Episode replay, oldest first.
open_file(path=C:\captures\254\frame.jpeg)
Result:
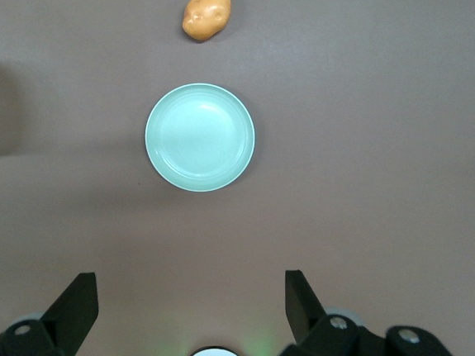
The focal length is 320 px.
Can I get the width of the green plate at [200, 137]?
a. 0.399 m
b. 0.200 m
b
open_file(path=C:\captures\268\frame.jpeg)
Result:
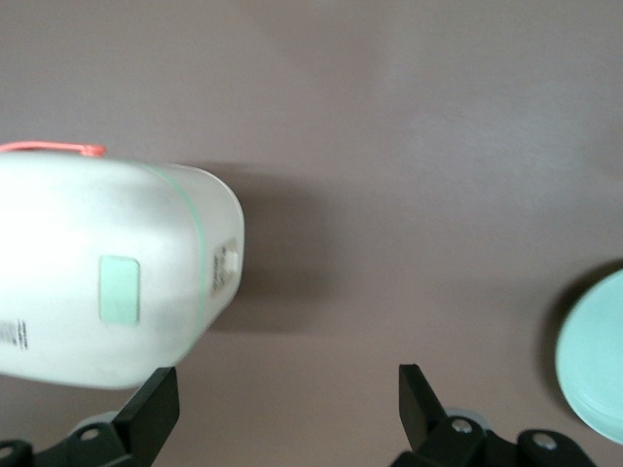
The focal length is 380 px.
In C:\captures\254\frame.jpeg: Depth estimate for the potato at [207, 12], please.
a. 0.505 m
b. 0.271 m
a
